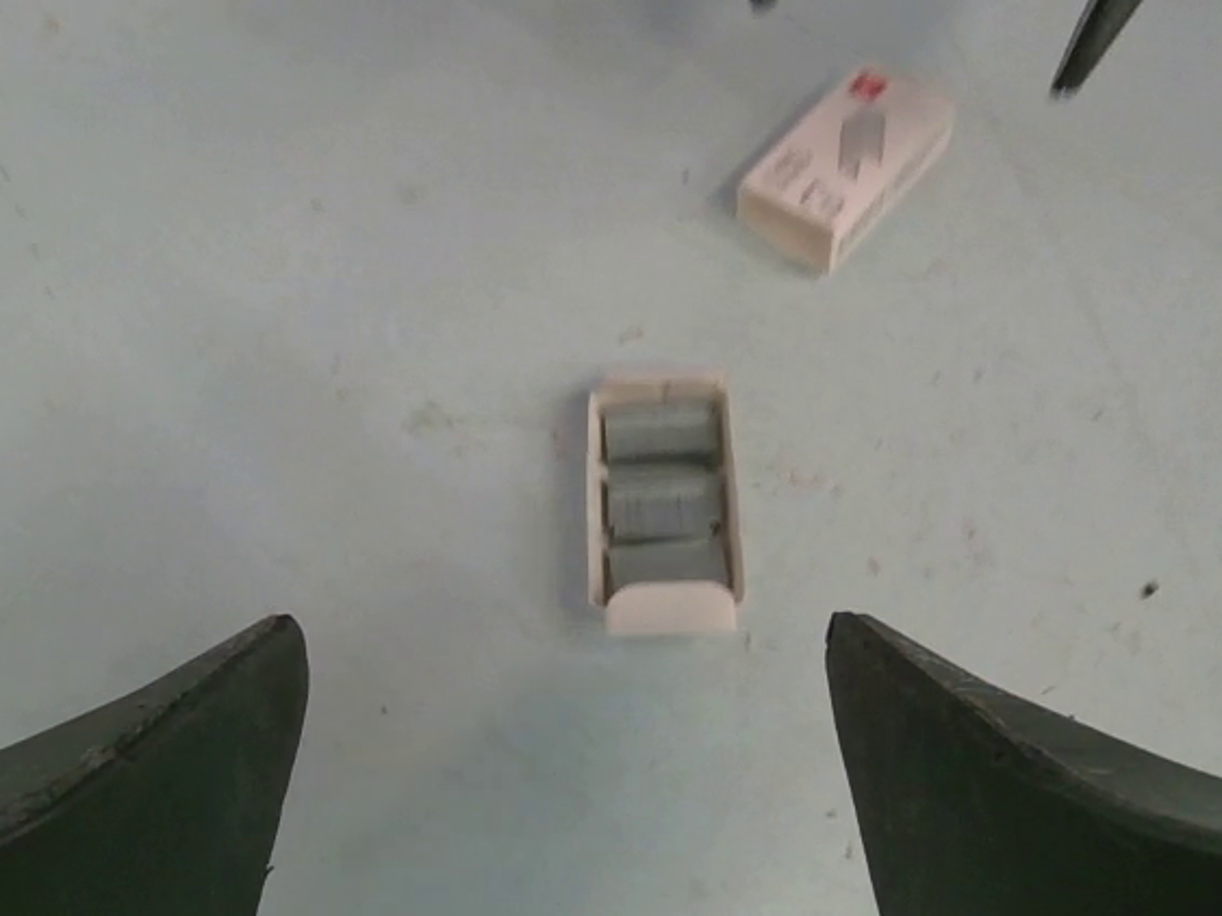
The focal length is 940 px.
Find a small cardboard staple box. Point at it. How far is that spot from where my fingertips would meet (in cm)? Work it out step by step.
Where the fingertips would meet: at (565, 635), depth ≈ 14.9 cm
Small cardboard staple box: at (856, 153), depth ≈ 23.9 cm
Ahead = object depth - fingertip depth = 23.9 - 14.9 = 9.0 cm
Right of the fingertips ≈ 7.4 cm
Down from the fingertips ≈ -11.3 cm
Straight-line distance = √(ahead² + right² + down²) = √(9.0² + 7.4² + (-11.3)²) = 16.2 cm
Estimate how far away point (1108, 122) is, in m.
0.263
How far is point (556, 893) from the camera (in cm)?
19.7
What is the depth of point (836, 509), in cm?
22.6
